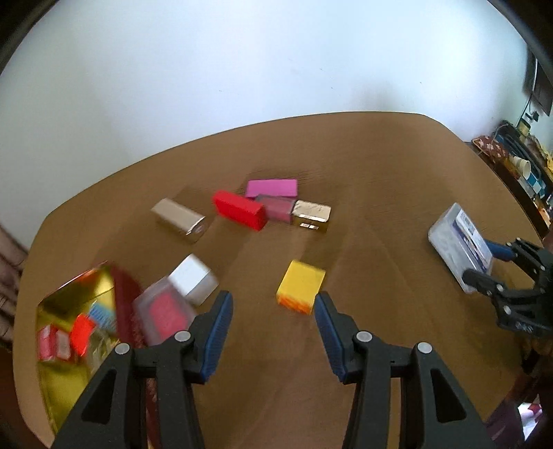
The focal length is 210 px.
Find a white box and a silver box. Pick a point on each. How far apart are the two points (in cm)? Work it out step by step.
White box: pixel (194, 280), depth ≈ 17.7 cm
Silver box: pixel (178, 221), depth ≈ 23.3 cm
Gap in the image plane ≈ 7.1 cm
Depth gap = 23.3 − 17.7 = 5.6 cm
Distance = √(gap in the image plane² + depth gap²) = √(7.1² + 5.6²) = 9.0 cm
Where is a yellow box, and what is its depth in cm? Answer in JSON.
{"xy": [301, 287], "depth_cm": 16.5}
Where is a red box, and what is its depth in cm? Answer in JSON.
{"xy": [238, 209], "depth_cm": 22.4}
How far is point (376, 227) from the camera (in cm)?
22.4
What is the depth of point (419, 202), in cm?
24.1
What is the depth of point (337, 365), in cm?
7.0
